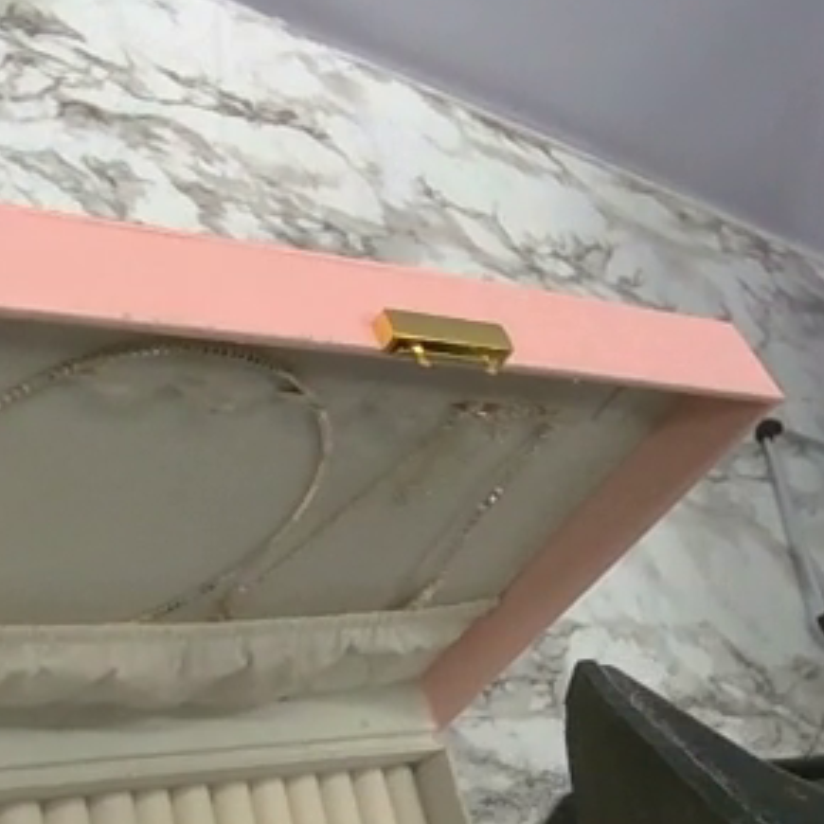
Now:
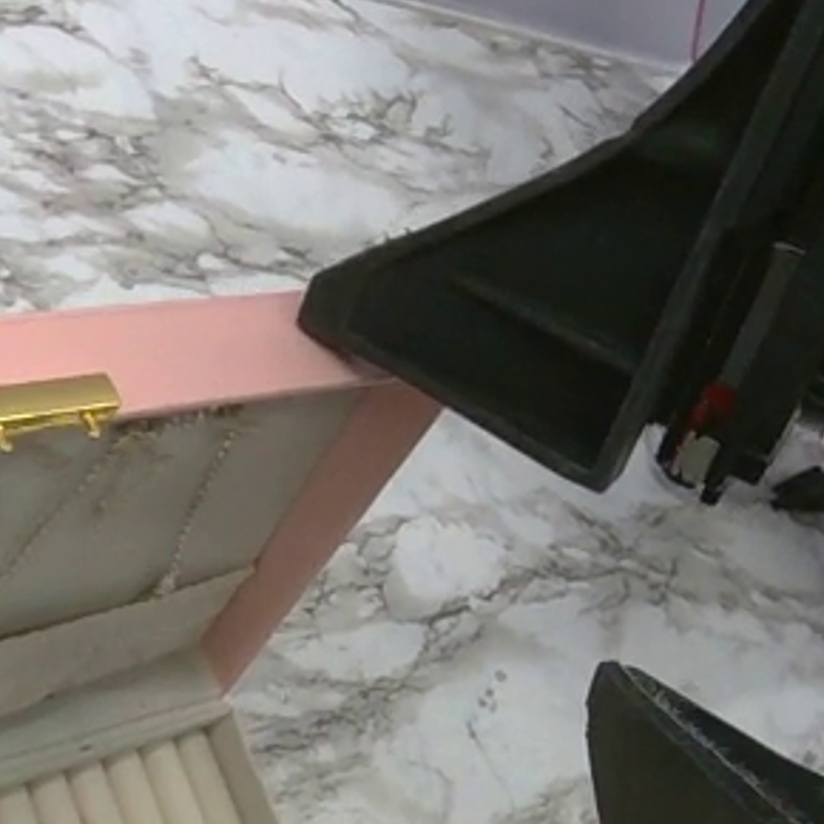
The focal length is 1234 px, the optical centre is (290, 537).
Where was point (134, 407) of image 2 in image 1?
[519, 362]
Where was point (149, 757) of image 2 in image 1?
[359, 780]
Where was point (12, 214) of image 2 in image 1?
hidden
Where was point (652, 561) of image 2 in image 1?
[803, 712]
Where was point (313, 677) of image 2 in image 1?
[484, 757]
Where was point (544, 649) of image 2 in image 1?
hidden
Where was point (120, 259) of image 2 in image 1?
hidden
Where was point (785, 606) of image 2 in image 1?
out of view
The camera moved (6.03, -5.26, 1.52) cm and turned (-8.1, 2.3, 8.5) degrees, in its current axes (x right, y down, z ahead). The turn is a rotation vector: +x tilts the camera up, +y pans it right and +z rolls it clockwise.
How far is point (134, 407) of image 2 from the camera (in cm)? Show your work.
Same point in image 1: (519, 362)
Lens distortion: small
With the camera's turn undone = (519, 362) rotated by (8.1, -2.3, -8.5) degrees = (433, 152)
Parallax in x = 433 - 134 = 299 px
Pixels from centre = 433 - 290 = 143 px
Depth = (focal length · move right - pixels from centre · move ahead) / parallax = (1234 · 6.03 - 143 · 1.52) / 299 = (7441.02 - 217.36) / 299 = 7223.66 / 299 = 24.2 cm
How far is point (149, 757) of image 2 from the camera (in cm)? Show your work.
Same point in image 1: (359, 780)
Lens distortion: small
With the camera's turn undone = (359, 780) rotated by (8.1, -2.3, -8.5) degrees = (330, 594)
Parallax in x = 330 - 149 = 181 px
Pixels from centre = 330 - 290 = 40 px
Depth = (focal length · move right - pixels from centre · move ahead) / parallax = (1234 · 6.03 - 40 · 1.52) / 181 = (7441.02 - 60.8) / 181 = 7380.22 / 181 = 40.8 cm
